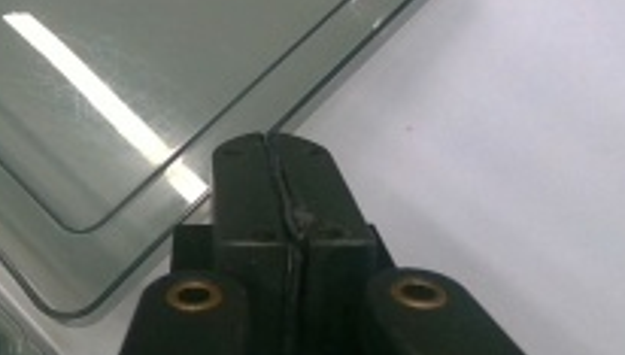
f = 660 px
The surface at (144, 34) is at a depth of 16.1 cm.
The depth of the surface at (7, 74) is 15.2 cm.
Taking the surface at (341, 238) as the reference, the surface at (453, 216) is farther away by 7.8 cm.
